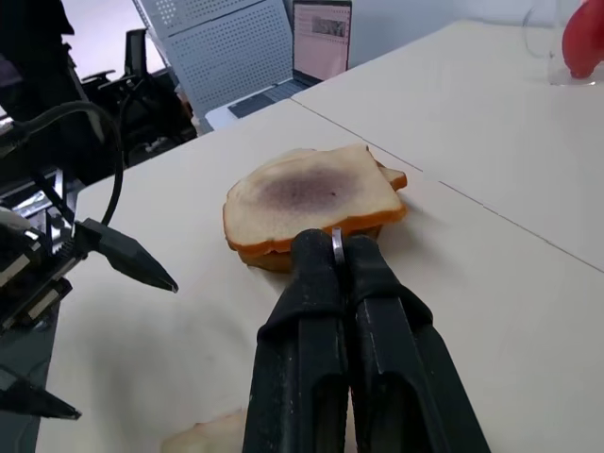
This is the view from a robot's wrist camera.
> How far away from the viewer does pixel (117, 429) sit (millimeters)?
248
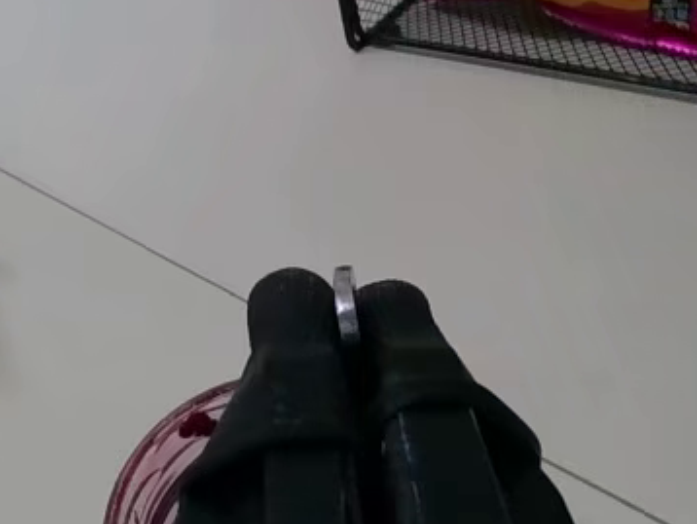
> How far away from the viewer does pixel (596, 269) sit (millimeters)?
252
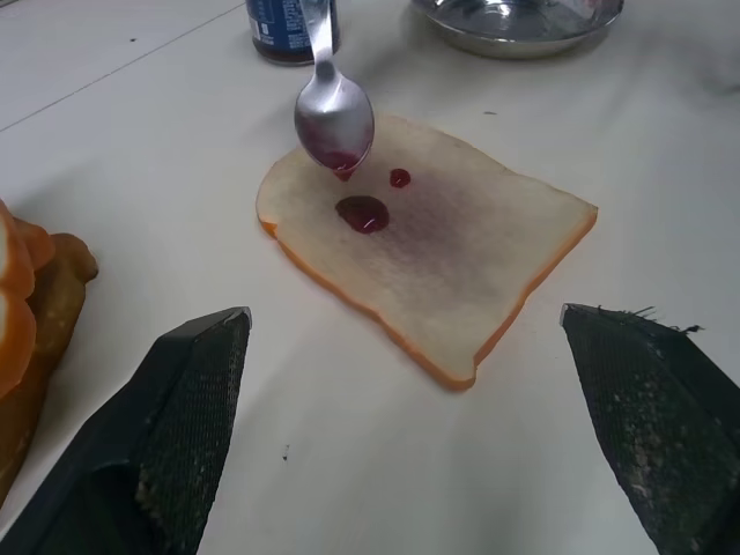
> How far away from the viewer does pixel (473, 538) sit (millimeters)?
138
